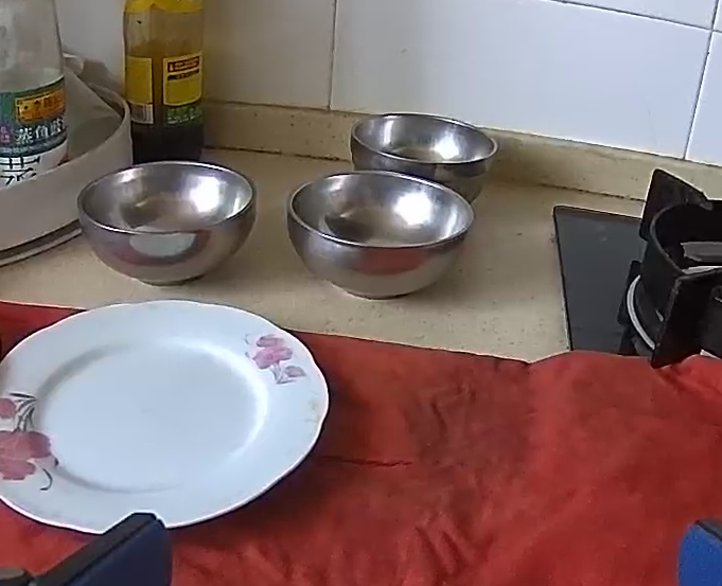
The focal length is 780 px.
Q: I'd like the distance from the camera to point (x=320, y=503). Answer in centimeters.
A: about 34.8 cm
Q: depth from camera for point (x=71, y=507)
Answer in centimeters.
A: about 31.8 cm
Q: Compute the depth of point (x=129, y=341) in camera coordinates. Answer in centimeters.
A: about 43.2 cm
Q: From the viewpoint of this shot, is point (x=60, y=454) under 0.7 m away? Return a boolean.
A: true
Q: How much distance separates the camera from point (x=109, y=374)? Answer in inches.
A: about 16.2 in
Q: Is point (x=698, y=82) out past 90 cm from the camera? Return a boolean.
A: false
